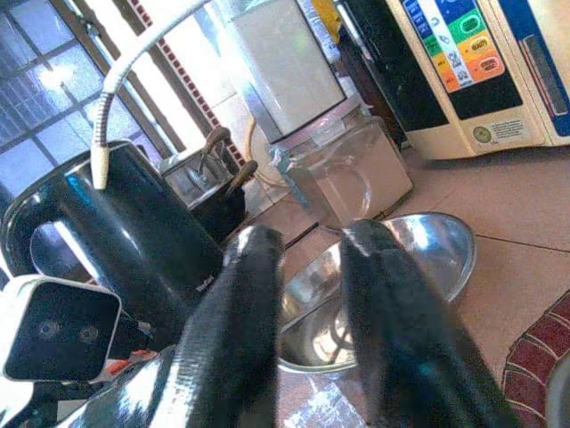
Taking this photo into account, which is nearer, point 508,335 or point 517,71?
point 508,335

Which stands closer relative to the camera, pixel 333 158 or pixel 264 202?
pixel 333 158

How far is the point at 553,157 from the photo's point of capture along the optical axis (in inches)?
13.00

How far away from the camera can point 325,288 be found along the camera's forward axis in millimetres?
353

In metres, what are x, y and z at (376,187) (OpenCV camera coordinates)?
(0.110, -0.025, 0.423)

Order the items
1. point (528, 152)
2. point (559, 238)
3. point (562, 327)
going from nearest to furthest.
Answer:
point (562, 327), point (559, 238), point (528, 152)

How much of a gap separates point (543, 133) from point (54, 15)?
3.420ft

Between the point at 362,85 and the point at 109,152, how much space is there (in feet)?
1.231

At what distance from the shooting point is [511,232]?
0.905 feet

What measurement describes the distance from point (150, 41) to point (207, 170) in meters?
0.304

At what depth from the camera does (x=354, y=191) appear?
419mm

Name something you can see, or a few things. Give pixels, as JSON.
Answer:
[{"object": "barred window", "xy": [53, 97]}]

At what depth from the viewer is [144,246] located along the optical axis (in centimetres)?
43.2

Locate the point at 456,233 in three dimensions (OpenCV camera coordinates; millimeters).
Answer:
(129, 18, 264)

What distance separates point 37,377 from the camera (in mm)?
157

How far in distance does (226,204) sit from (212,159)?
0.303 feet

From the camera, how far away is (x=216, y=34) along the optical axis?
413 millimetres

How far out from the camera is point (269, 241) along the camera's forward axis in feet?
0.295
